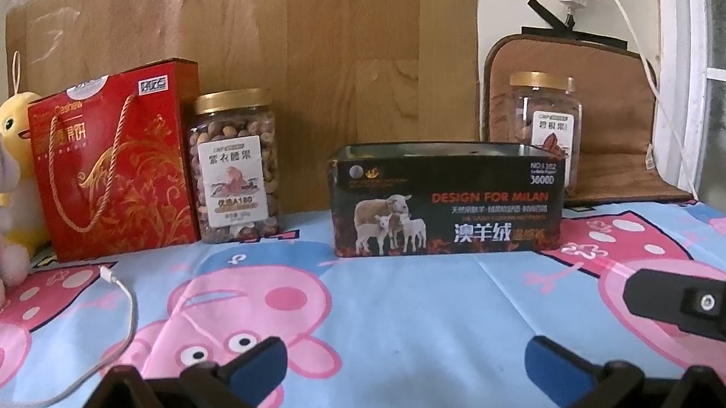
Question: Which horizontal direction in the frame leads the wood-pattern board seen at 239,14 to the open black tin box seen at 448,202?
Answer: right

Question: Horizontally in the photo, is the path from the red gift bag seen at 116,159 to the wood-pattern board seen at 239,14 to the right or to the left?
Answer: right

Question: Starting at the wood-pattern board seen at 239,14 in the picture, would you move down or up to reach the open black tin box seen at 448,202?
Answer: down

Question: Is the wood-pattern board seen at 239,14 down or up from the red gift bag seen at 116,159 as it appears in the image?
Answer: up

